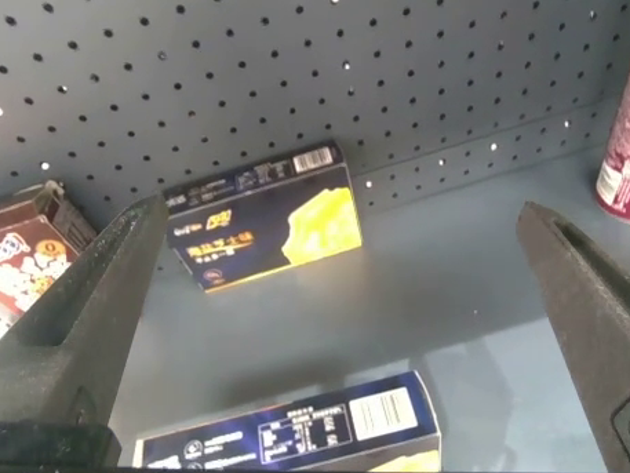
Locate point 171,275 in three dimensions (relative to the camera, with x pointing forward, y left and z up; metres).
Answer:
(0.463, 0.149, -0.040)

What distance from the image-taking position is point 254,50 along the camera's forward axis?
0.324 m

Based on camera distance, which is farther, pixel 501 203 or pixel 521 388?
pixel 501 203

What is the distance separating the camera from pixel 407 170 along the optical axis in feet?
1.434

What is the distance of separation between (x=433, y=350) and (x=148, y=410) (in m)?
0.242

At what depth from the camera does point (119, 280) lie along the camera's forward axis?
94 millimetres

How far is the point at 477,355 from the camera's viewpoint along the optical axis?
13.89 inches

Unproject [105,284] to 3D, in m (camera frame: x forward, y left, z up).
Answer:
(0.089, 0.042, -0.010)

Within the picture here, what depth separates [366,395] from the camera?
9.52 inches

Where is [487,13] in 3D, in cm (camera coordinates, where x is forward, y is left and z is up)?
(34.5, -13.1, 17.0)

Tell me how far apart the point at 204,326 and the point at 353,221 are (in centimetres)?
16.9

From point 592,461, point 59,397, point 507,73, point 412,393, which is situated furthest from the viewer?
point 507,73

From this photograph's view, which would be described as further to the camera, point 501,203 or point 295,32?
point 501,203

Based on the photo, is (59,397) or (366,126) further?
(366,126)

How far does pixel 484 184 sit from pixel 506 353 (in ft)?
0.602

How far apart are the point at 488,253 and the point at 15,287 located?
41.5cm

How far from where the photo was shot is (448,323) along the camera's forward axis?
0.374m

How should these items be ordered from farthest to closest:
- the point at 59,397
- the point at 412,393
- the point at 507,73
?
1. the point at 507,73
2. the point at 412,393
3. the point at 59,397

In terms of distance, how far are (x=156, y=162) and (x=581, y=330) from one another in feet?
1.117

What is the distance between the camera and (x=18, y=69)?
0.971ft

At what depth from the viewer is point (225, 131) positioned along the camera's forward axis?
1.200 feet

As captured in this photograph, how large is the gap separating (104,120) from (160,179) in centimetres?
7.0

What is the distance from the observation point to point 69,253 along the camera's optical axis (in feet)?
1.172
